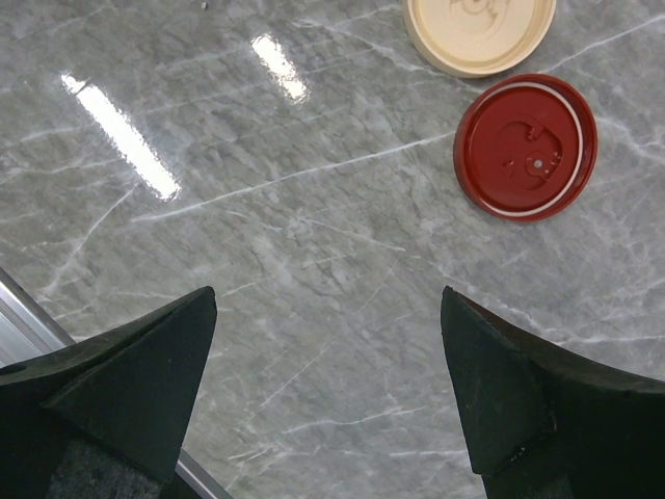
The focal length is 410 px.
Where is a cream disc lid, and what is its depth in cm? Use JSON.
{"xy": [474, 38], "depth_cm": 32.0}
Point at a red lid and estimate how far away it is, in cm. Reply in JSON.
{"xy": [525, 153], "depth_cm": 34.2}
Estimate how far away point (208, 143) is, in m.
0.321
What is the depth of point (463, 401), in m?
0.119
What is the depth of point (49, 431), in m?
0.066
